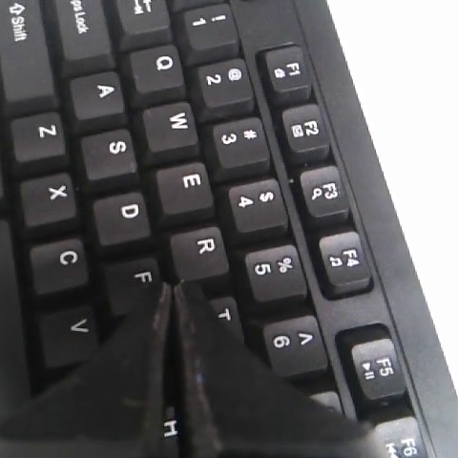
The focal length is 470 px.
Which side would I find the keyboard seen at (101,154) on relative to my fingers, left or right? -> left
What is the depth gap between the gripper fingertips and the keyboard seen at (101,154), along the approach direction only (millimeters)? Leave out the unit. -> 31
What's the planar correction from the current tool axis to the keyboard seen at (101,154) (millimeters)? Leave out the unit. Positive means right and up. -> (-20, 41)
